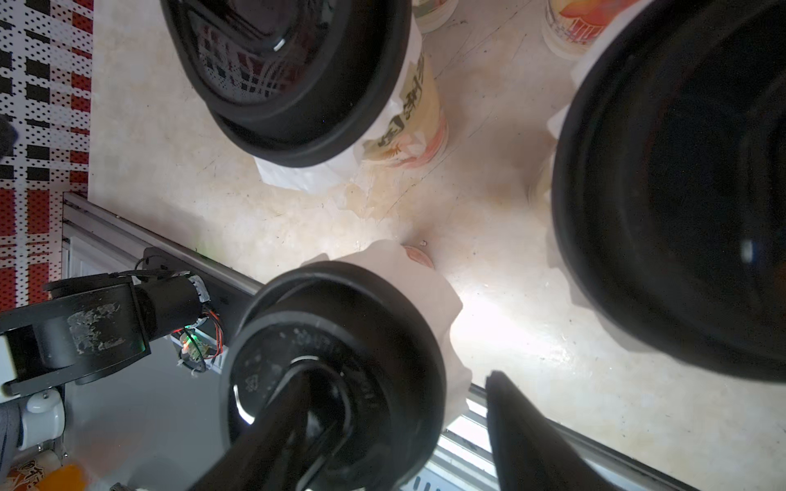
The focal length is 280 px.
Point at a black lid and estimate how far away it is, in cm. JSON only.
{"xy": [293, 68], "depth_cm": 8.4}
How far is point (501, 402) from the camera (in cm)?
8.1
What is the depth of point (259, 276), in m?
0.336
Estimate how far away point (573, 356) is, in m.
0.237
